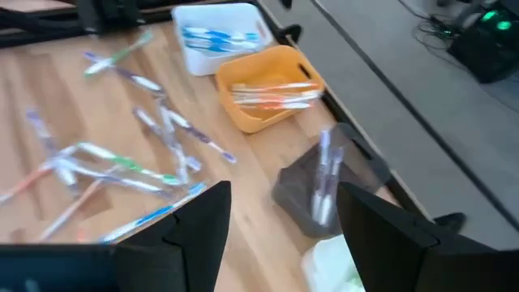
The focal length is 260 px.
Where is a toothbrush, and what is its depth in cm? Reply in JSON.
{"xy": [107, 62], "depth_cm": 55.2}
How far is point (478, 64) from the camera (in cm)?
233.6
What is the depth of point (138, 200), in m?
0.441
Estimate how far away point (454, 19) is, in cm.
262.8
